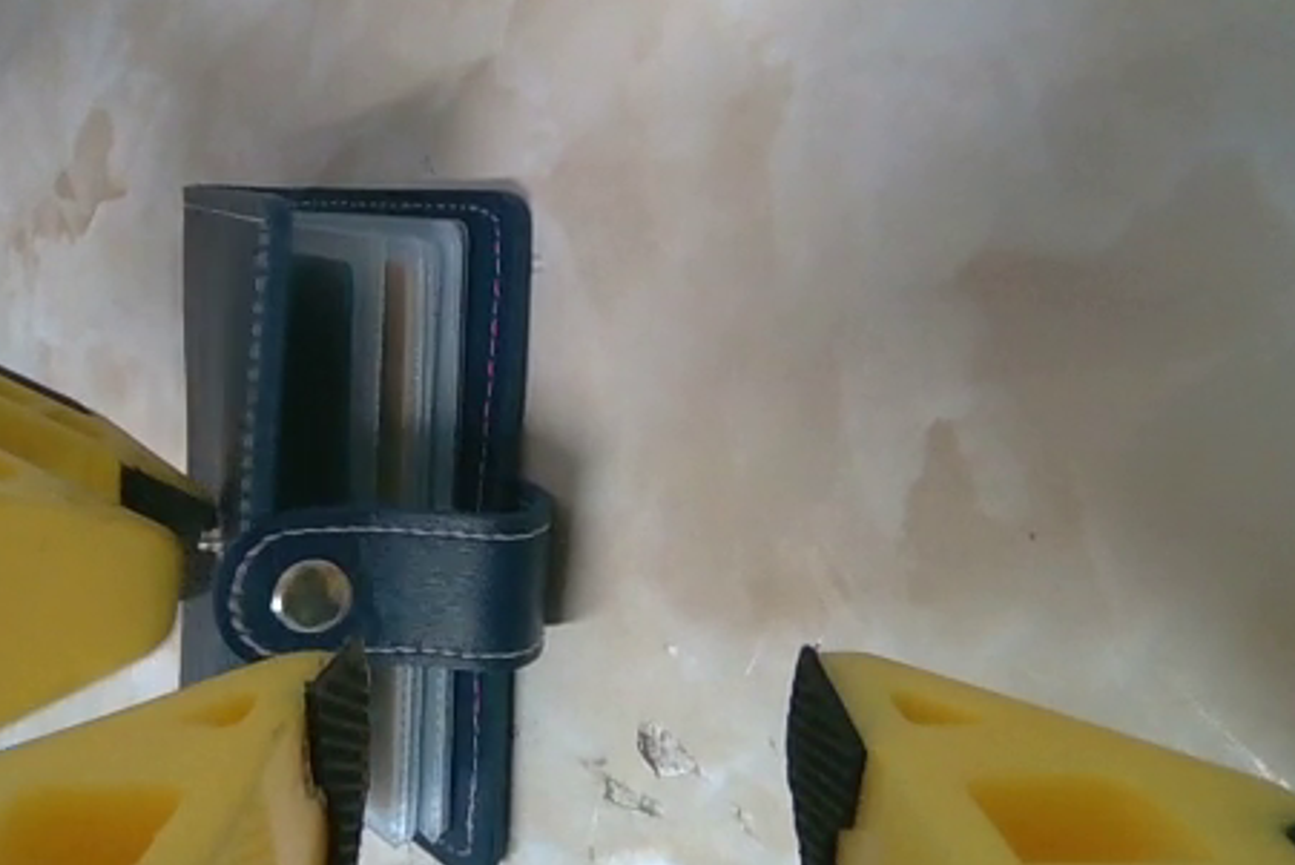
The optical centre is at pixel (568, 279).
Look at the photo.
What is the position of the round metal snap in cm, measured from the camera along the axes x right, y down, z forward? (-3.3, 4.1, 14.8)
